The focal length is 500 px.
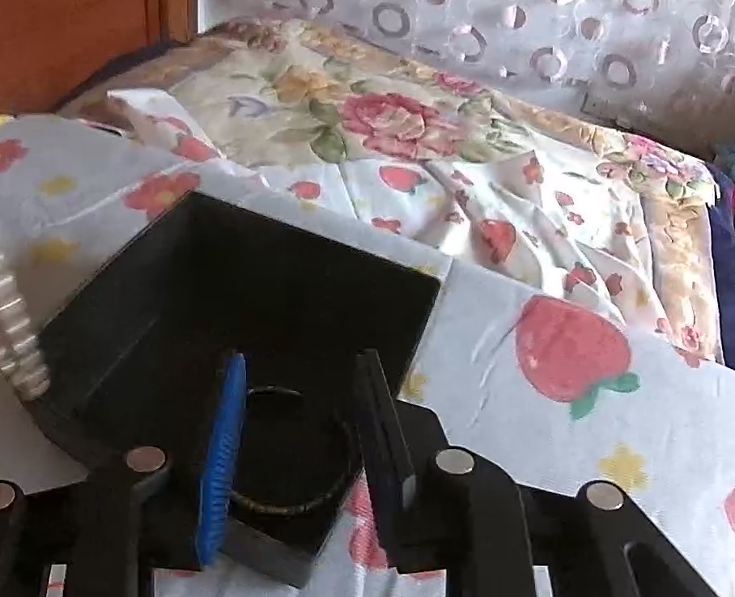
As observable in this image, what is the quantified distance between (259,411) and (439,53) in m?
1.921

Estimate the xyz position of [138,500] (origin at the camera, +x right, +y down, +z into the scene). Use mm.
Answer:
(-34, 32, 67)

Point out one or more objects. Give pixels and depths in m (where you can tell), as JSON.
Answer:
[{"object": "strawberry-print cloth", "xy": [584, 425], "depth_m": 0.235}, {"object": "black box", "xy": [238, 295], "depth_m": 0.240}, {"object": "dark bangle", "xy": [293, 464]}]

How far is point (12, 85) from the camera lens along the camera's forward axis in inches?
28.83

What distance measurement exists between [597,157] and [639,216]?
0.218m

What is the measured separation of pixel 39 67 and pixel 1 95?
0.370 feet

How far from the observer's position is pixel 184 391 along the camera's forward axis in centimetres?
21.1

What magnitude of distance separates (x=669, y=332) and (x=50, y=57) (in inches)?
48.52

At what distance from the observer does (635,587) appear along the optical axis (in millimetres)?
54

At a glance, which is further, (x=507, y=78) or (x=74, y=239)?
(x=507, y=78)

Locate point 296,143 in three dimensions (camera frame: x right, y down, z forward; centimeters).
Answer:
(-12.6, -28.0, 86.6)

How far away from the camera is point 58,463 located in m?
0.176

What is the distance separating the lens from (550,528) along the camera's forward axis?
0.073 meters

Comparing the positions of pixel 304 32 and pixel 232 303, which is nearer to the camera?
pixel 232 303

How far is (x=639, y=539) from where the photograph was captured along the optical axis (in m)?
0.062

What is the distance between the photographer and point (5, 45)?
2.194 feet

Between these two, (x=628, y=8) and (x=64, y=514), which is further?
(x=628, y=8)

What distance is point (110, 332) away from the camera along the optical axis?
197 mm
